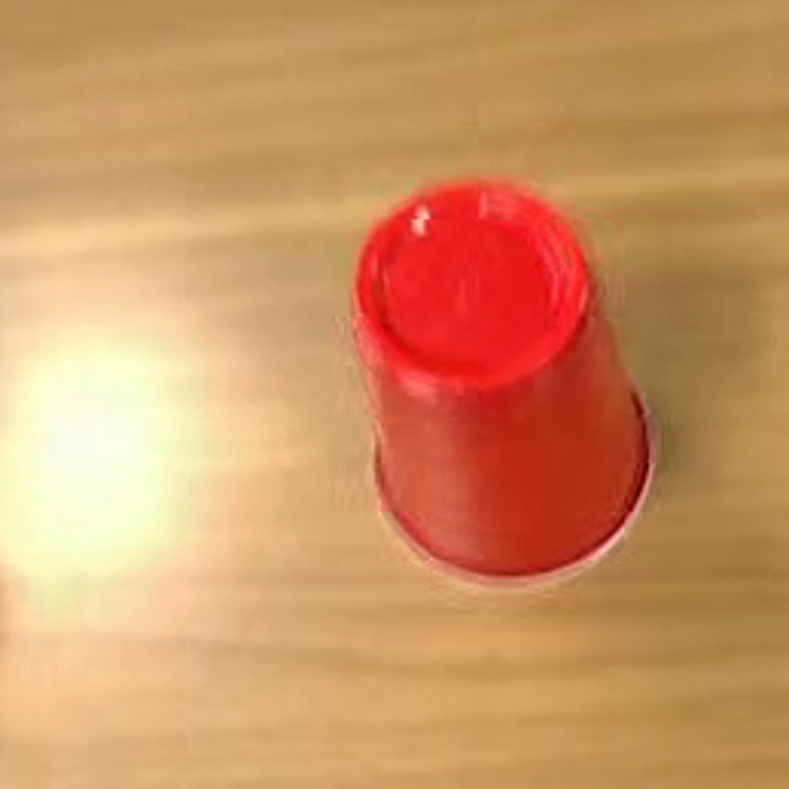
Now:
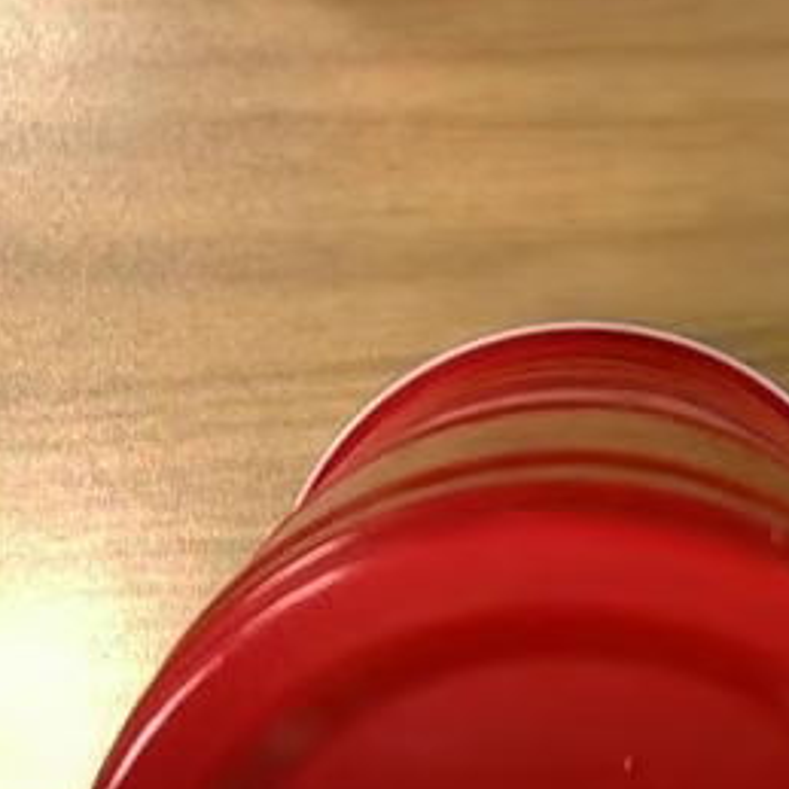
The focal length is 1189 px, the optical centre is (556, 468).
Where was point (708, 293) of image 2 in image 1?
[685, 686]
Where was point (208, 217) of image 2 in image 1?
[449, 648]
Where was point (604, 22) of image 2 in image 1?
[635, 562]
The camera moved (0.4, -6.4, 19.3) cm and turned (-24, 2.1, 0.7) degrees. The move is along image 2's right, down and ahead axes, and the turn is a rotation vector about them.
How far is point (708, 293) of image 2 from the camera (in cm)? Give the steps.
Same point in image 1: (685, 686)
Lens distortion: small
With the camera's turn undone = (685, 686) rotated by (24, -2.1, -0.7) degrees = (641, 179)
Disparity in y = 179 - 293 = -114 px
Pixels from centre = 179 - 468 = -289 px
Depth = (focal length × move down - pixels from centre × move ahead) / disparity = (1189 × (-6.4) - (-289) × 19.3) / (-114) = (-7609.6 - (-5577.7)) / (-114) = -2031.9 / (-114) = 17.8 cm
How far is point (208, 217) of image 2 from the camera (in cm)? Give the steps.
Same point in image 1: (449, 648)
Lens distortion: small
With the camera's turn undone = (449, 648) rotated by (24, -2.1, -0.7) degrees = (400, 142)
Disparity in x = 400 - 208 = 192 px
Pixels from centre = 400 - 556 = -156 px
Depth = (focal length × move right - pixels from centre × move ahead) / disparity = (1189 × 0.4 - (-156) × 19.3) / 192 = (475.6 - (-3010.8)) / 192 = 3486.4 / 192 = 18.2 cm
